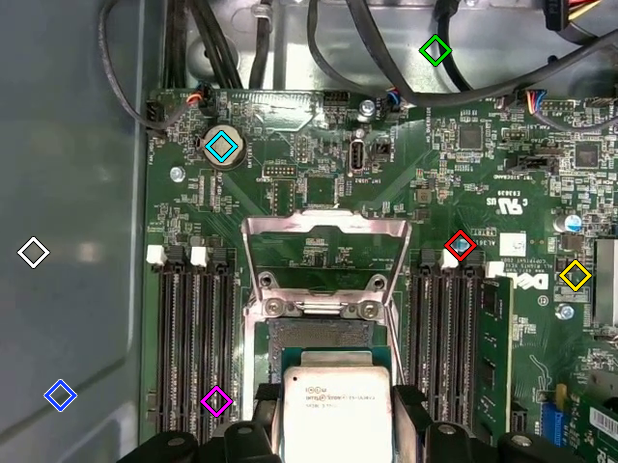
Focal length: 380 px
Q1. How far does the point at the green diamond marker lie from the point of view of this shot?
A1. The point at the green diamond marker sits about 203 mm away.

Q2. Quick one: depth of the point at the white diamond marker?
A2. About 121 mm from the camera.

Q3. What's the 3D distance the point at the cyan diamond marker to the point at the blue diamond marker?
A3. Best guess: 123 mm.

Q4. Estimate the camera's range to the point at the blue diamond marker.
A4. Estimated at 136 mm.

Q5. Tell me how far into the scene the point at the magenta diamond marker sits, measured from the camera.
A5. It's 189 mm away.

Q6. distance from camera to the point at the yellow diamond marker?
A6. Roughly 188 mm from the viewpoint.

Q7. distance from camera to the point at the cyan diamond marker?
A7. It's about 186 mm away.

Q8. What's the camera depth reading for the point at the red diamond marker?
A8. Its depth is about 181 mm.

